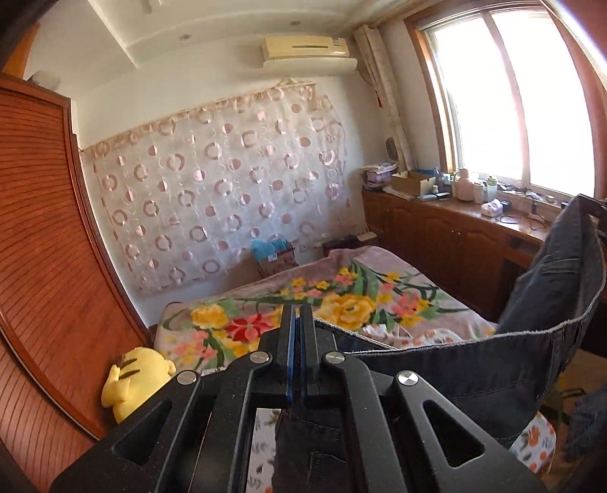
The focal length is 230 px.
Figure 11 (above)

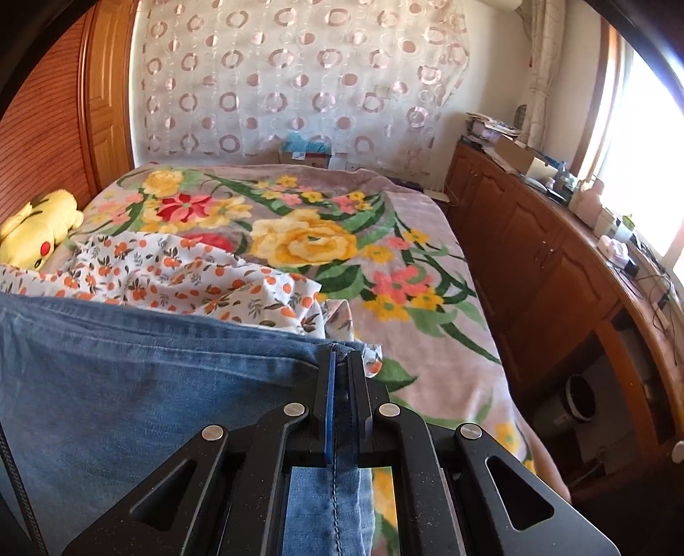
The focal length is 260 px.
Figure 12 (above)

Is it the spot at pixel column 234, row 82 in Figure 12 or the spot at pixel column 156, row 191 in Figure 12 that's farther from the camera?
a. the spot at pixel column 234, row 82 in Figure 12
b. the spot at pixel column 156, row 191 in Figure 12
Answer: a
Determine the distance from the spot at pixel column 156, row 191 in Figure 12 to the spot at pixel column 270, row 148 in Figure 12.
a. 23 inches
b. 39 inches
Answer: b
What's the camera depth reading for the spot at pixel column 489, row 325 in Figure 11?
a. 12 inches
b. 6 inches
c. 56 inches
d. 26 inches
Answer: d
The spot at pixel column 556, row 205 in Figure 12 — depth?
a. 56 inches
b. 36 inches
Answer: b
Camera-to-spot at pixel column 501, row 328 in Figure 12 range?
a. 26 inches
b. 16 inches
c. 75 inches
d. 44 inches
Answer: d
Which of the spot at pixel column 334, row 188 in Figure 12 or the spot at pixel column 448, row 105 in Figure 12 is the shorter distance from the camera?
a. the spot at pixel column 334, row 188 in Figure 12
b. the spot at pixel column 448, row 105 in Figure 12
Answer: a
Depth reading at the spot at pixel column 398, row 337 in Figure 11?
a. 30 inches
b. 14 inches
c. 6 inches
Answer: a
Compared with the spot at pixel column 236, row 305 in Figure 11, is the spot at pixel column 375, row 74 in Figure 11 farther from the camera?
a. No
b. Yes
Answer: b
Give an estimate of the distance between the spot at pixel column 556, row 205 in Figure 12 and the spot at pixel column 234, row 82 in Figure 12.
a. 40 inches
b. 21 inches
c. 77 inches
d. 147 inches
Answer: c
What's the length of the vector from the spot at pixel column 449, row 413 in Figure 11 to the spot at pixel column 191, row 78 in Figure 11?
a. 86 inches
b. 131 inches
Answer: a
